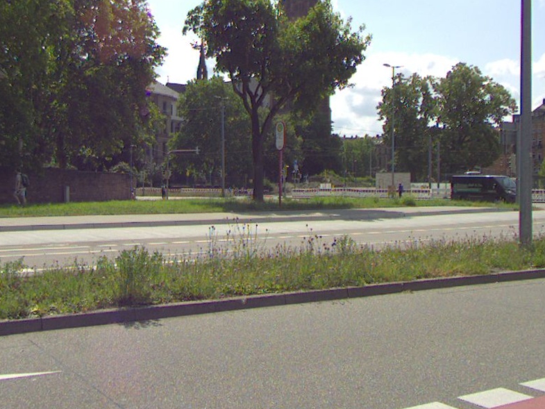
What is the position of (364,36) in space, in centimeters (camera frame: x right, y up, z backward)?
(432, 790, -3450)

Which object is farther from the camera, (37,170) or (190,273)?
(37,170)

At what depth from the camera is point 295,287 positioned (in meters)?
8.22

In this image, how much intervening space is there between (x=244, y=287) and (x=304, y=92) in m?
27.6

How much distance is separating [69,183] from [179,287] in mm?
42413

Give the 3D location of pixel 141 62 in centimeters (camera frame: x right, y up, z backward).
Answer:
(-921, 962, -4694)

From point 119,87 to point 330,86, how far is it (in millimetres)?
20152

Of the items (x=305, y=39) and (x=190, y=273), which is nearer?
(x=190, y=273)

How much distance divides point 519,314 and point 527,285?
7.28ft

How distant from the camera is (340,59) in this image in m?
33.7

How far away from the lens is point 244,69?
3337 centimetres

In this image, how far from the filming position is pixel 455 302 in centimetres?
844

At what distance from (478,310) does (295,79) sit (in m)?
28.3

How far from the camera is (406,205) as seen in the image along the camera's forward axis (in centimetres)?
3037

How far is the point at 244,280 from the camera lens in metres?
8.17

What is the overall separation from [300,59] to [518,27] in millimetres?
20378

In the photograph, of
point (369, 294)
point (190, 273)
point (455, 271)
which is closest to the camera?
point (190, 273)

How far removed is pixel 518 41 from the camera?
42.6 feet

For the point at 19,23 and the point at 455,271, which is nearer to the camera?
the point at 455,271

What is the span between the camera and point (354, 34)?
3421 cm

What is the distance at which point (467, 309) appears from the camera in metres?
7.99

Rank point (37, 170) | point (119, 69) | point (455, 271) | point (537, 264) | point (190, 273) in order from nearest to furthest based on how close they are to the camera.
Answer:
point (190, 273), point (455, 271), point (537, 264), point (37, 170), point (119, 69)

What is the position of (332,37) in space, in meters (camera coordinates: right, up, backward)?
(2.80, 7.86, -34.18)
